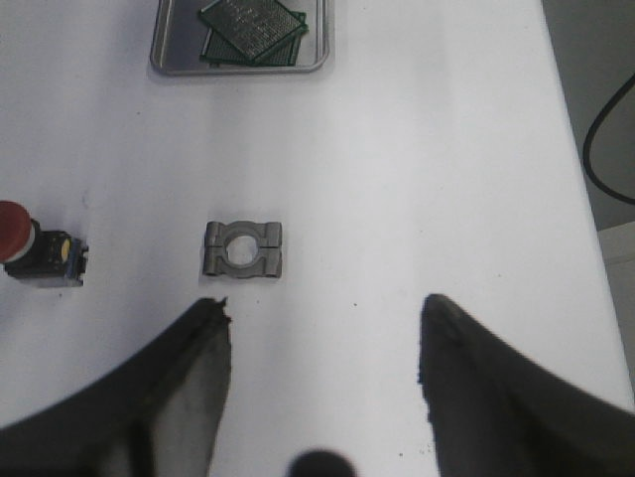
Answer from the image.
distance camera to point (467, 98) - 14.7 in
measured distance point (353, 293) to point (246, 33) - 8.9 in
camera-to-point (148, 462) distance - 2.5 in
point (233, 434) distance from lens - 11.4 in
3D dist point (148, 462) to point (549, 219) - 12.9 in
point (353, 293) distance from viewpoint - 12.6 in
camera depth of point (117, 412) - 2.4 in
